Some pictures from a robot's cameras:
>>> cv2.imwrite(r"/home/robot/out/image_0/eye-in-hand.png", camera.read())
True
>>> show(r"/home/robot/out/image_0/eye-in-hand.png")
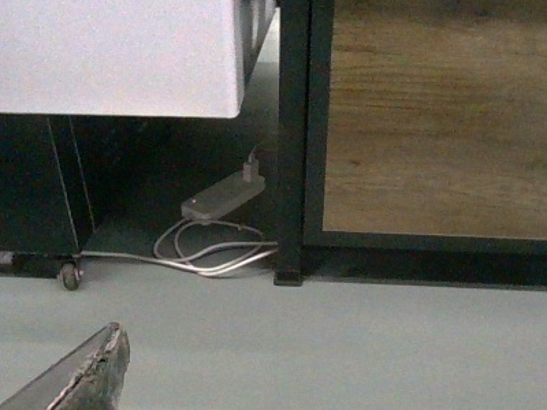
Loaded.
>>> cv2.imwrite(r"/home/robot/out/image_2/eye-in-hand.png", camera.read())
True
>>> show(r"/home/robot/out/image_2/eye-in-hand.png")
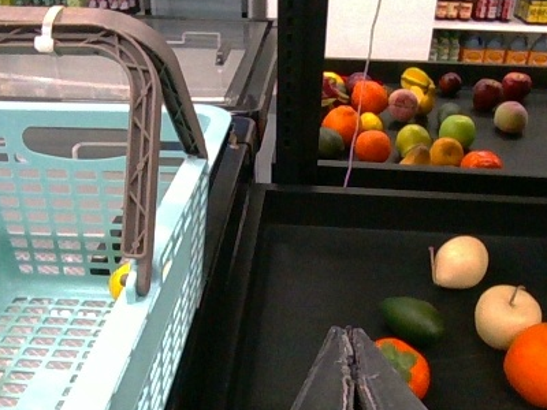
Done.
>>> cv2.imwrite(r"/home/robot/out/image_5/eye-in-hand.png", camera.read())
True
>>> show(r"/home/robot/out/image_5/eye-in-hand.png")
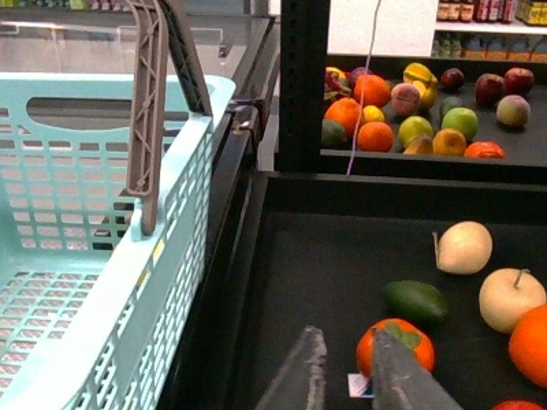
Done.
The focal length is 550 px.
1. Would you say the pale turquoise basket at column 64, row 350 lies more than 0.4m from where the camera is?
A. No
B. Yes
A
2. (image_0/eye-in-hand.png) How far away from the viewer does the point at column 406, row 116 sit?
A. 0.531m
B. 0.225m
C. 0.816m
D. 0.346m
C
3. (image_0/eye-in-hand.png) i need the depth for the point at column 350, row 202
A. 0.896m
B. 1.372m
A
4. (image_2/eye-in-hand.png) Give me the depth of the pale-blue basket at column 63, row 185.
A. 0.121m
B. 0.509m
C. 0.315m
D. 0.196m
B
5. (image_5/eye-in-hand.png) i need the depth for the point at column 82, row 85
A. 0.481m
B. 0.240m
A
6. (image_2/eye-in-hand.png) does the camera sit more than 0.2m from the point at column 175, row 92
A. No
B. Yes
B
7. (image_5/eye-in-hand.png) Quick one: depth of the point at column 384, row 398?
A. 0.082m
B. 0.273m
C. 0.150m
A
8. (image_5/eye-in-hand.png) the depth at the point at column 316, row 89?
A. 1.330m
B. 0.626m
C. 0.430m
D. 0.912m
D
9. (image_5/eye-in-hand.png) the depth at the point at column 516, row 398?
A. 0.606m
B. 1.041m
A
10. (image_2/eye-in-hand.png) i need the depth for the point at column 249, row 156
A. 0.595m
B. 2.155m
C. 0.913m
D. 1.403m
C
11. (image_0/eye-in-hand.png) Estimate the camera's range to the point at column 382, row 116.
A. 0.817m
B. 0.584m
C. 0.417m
A
